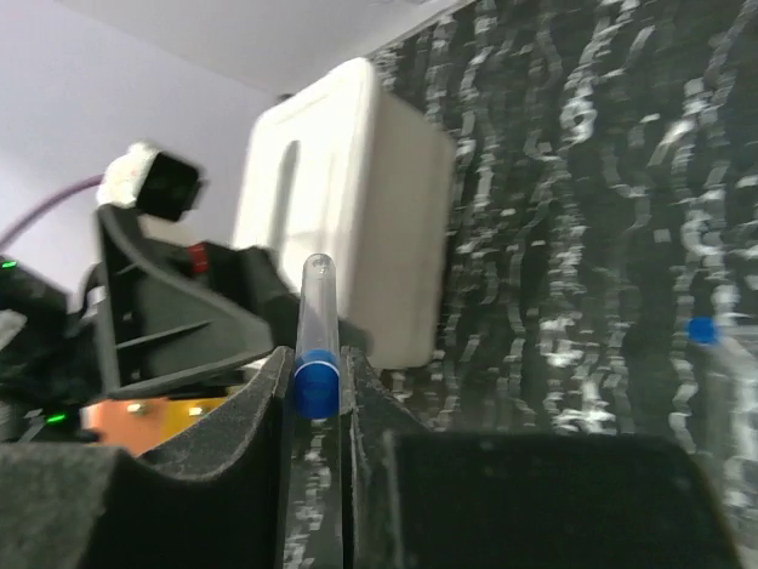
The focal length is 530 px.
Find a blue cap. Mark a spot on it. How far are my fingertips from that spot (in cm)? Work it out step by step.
Where the fingertips would meet: at (317, 359), depth ≈ 14.9 cm
Blue cap: at (317, 379), depth ≈ 12.6 cm
Forward = object depth - fingertip depth = 12.6 - 14.9 = -2.3 cm
Right of the fingertips ≈ 0.1 cm
Down from the fingertips ≈ 0.2 cm
Total distance = √(forward² + right² + down²) = √((-2.3)² + 0.1² + 0.2²) = 2.3 cm
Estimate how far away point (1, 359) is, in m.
0.297
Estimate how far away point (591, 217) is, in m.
0.424
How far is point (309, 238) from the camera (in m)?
0.473
